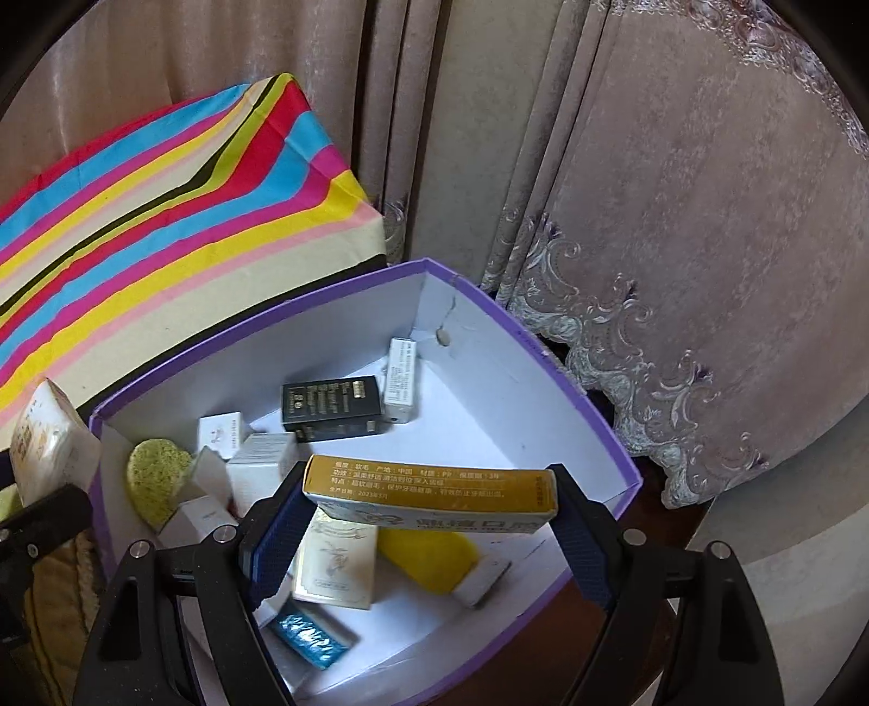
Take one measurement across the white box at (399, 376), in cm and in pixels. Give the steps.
Physical size ≈ 7.9 cm
Edge pixels: (397, 423), (401, 338)
Size in the image = √((401 - 397)² + (423 - 338)²) = 85 px
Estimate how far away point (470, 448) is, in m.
0.296
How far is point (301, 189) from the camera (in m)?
0.326
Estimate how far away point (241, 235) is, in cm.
27.8
